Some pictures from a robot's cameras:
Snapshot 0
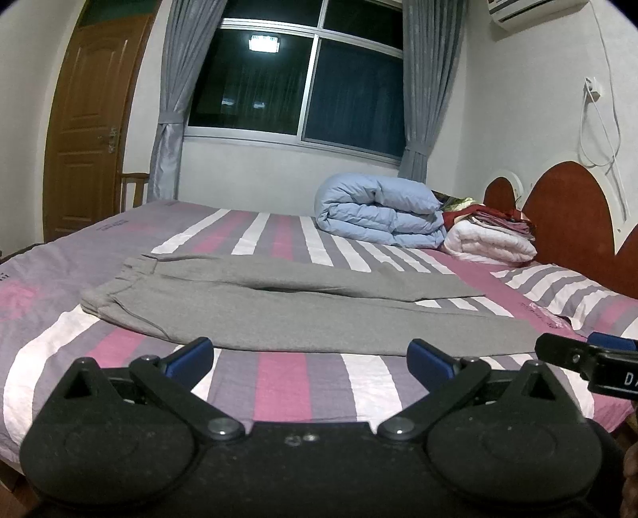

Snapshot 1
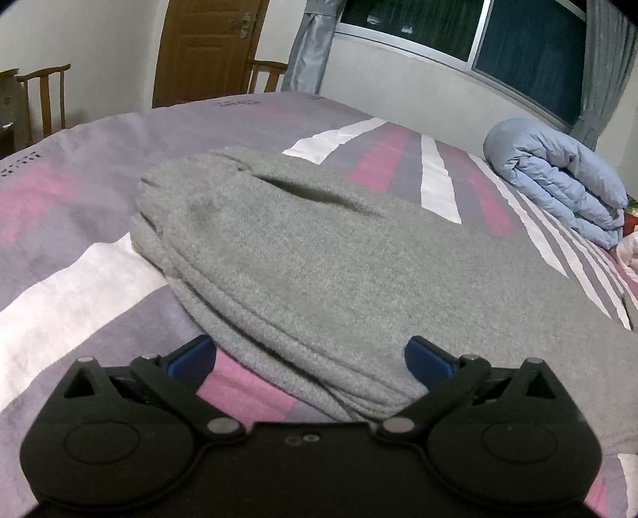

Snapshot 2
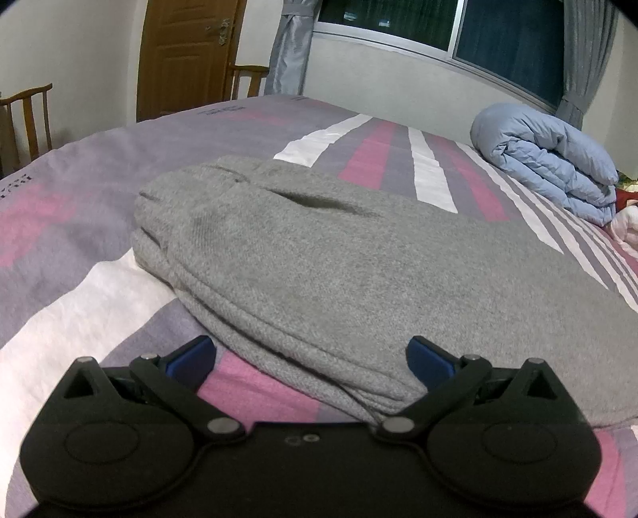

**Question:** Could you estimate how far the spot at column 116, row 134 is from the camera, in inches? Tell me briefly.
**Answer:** 14.9 inches or so.

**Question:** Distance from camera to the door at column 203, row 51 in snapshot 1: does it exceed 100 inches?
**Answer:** no

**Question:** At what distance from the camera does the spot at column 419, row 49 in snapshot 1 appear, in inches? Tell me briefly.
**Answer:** The camera is 49.1 inches from the spot at column 419, row 49 in snapshot 1.

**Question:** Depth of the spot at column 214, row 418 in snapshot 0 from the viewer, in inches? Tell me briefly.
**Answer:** I'd estimate 2.4 inches.

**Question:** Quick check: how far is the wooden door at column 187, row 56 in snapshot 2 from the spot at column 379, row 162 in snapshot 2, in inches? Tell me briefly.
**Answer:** About 71.3 inches apart.

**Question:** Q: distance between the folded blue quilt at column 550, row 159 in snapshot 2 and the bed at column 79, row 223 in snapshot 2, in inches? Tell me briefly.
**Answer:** Estimated: 42.8 inches.

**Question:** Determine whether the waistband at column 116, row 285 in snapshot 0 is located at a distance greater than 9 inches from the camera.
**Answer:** yes

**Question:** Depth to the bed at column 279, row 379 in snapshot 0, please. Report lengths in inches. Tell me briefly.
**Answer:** The depth is 12.2 inches.

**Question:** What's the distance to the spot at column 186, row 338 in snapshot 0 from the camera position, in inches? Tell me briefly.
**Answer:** Somewhere near 13.6 inches.

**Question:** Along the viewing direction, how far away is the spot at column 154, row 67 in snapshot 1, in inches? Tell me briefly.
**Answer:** About 61.1 inches from the camera.

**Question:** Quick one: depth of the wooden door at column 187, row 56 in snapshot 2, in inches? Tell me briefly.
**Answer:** Somewhere near 55.7 inches.

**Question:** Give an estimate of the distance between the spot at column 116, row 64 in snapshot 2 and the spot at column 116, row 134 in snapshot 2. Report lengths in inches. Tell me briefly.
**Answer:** Straight line: 73.5 inches.

